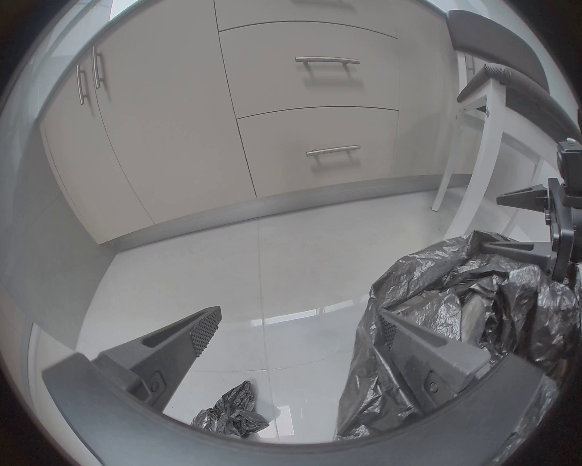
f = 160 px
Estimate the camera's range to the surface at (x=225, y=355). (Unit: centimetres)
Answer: 24.3 cm
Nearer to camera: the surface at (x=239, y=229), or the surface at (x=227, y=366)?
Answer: the surface at (x=227, y=366)
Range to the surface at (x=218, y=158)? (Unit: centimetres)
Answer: 35.7 cm
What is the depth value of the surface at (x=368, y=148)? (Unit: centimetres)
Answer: 39.9 cm
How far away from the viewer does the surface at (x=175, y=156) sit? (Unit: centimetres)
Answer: 32.5 cm
